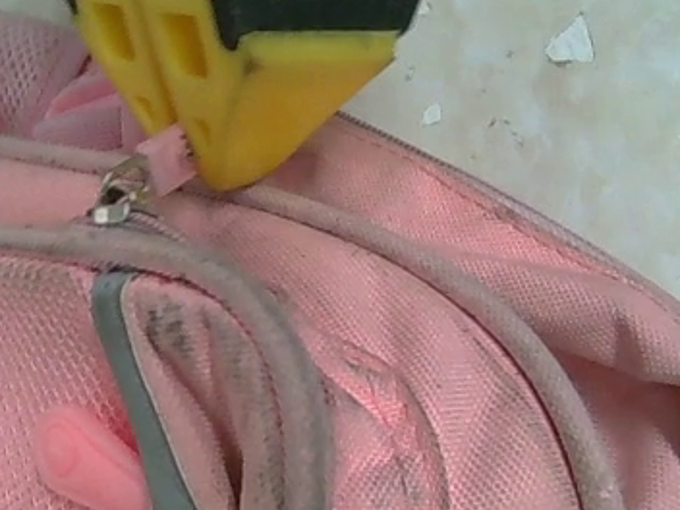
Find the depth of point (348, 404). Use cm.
Approx. 11.4 cm
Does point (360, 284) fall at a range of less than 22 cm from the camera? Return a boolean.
True
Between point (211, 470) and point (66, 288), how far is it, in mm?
Approx. 41 mm
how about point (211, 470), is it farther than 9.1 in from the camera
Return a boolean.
False
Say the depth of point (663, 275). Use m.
Approx. 0.196 m
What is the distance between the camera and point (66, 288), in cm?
Approx. 12.1 cm
